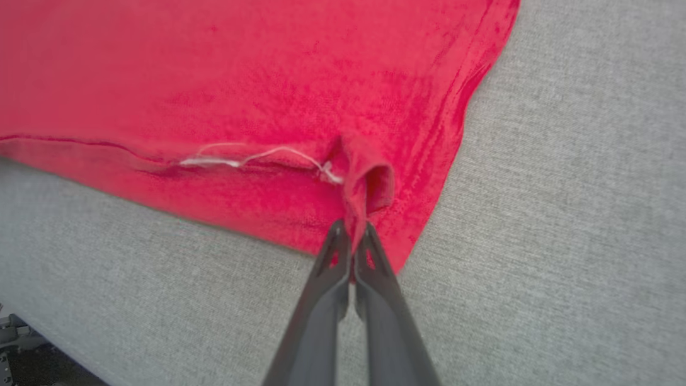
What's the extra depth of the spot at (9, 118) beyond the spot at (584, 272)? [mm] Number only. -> 82
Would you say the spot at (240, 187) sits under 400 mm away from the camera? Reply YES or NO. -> YES
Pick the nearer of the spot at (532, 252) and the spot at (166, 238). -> spot at (532, 252)
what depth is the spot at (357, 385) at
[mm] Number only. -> 129
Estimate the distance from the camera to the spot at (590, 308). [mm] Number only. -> 121
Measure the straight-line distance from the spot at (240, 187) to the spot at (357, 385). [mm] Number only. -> 106
